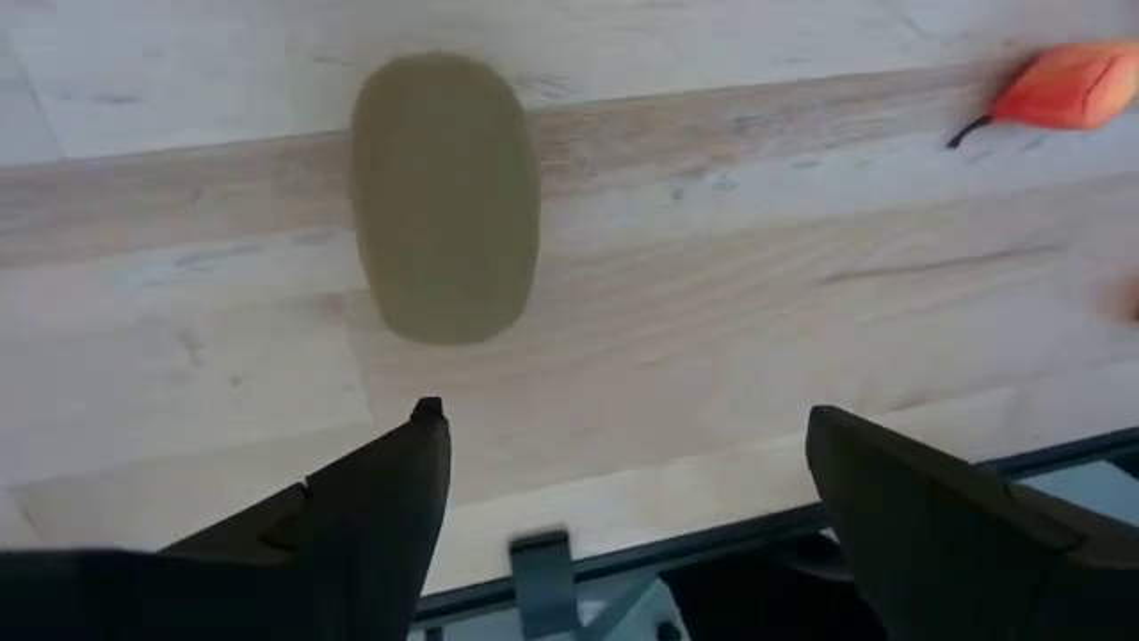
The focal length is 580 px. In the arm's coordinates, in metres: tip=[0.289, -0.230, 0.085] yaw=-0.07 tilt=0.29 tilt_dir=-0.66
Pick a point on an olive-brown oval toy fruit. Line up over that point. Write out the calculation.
Olive-brown oval toy fruit: at (445, 168)
Spot straight below the gripper: (539, 254)
Offset right in the image ≈ -0.026 m
Offset up in the image ≈ 0.029 m
Image right, in the arm's axes = (cos(yaw), sin(yaw)) = (cos(-0.07), sin(-0.07)) = (0.998, -0.070)
Image up, in the arm's axes = (-sin(yaw), cos(yaw)) = (0.070, 0.998)
Move = offset right · image right + offset up · image up = -0.026 · (0.998, -0.070) + 0.029 · (0.070, 0.998) = (-0.024, 0.031) m
Goal = tip + move = (0.289, -0.230) + (-0.024, 0.031) = (0.265, -0.199) m
Distance to move = √((-0.024)² + 0.031²) = 0.039 m
Lined up to begin with (within 0.02 m)? 0.039 ≥ 0.02, so no
